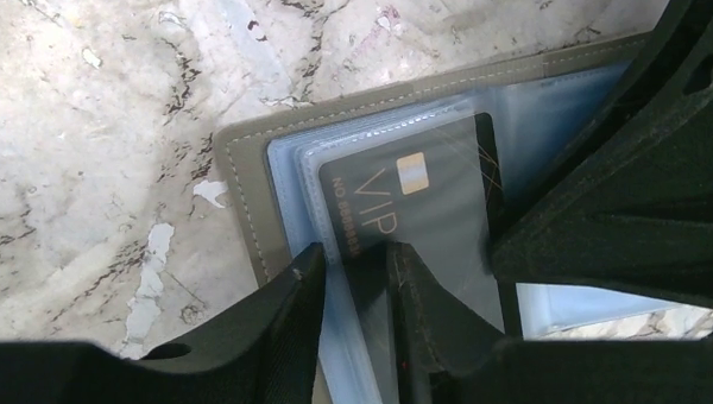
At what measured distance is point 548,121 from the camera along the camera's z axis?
0.158 metres

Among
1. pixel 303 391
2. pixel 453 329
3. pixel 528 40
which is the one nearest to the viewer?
pixel 453 329

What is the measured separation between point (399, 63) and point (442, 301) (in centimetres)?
7.9

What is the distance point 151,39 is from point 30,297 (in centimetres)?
7.5

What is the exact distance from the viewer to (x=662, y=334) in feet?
0.727

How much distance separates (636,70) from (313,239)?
0.102 metres

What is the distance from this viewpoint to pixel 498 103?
154 millimetres

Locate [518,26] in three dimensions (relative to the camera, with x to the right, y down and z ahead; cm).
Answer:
(5.1, -5.5, 15.7)

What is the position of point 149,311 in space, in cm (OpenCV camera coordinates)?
(-5.9, 3.1, 15.1)

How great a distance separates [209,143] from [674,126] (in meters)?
0.116

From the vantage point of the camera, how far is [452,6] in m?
0.149

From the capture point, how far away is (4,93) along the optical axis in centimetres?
12.5

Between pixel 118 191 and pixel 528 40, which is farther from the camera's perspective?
pixel 528 40

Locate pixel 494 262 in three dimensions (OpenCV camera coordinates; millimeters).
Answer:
(43, 19, 158)

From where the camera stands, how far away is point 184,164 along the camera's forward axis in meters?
0.141

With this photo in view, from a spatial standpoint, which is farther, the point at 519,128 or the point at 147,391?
the point at 519,128

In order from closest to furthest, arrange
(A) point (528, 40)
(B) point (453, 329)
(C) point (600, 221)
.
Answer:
1. (B) point (453, 329)
2. (C) point (600, 221)
3. (A) point (528, 40)

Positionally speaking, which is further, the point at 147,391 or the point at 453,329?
the point at 453,329

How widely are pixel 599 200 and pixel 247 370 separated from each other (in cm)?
10.7

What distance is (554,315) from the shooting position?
0.616 ft

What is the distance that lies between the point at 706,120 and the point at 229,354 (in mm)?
115

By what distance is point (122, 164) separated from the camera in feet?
0.449

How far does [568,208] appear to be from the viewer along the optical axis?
0.455 ft
